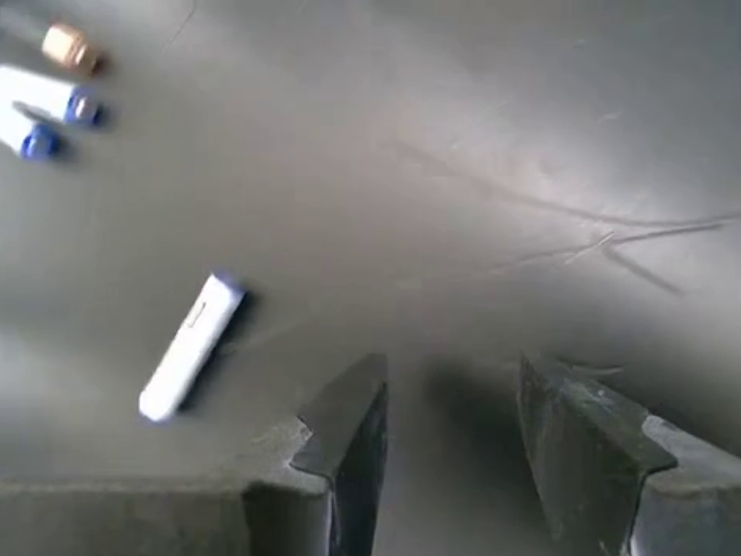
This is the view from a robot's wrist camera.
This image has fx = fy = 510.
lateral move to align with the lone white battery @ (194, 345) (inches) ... left by 2.6
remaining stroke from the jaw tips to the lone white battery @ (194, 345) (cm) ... 2.8
